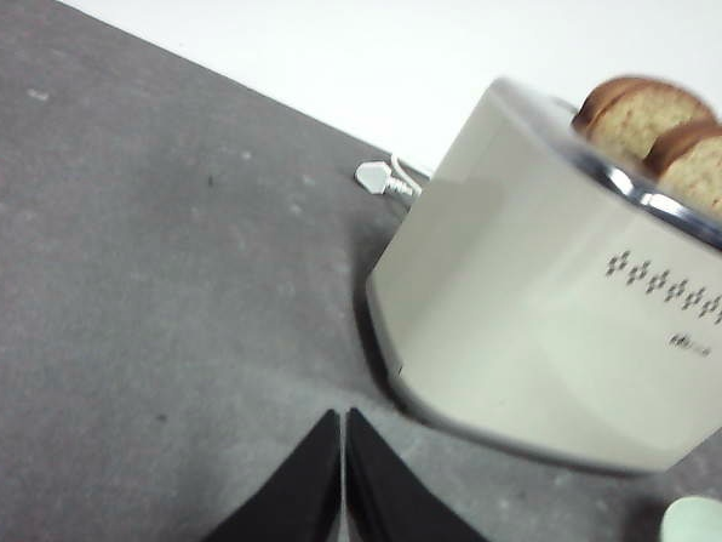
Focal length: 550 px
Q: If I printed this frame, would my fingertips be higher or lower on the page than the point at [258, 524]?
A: Higher.
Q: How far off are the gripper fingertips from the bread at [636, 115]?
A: 307 mm.
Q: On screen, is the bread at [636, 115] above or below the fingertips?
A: Above.
